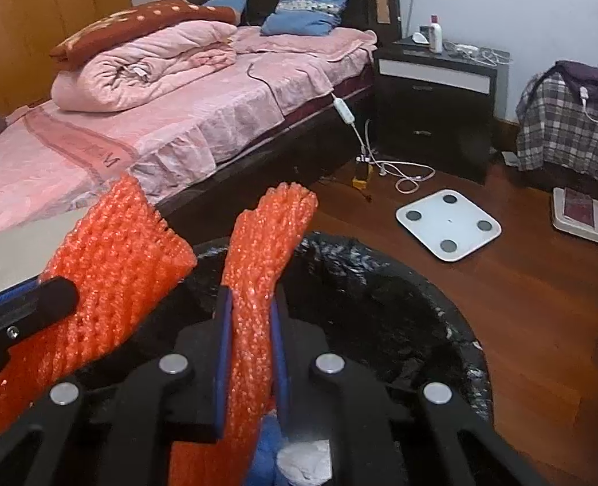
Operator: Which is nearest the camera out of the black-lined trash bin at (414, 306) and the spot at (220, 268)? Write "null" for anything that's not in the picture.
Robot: The black-lined trash bin at (414, 306)
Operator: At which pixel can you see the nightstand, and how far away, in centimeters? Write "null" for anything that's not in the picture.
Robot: (437, 106), 118 cm
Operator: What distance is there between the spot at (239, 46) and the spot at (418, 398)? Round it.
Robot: About 174 cm
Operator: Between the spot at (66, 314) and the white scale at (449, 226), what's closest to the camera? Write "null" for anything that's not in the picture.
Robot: The spot at (66, 314)
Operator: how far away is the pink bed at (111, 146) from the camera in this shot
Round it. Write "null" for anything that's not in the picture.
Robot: About 83 cm
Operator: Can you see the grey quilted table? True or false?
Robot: False
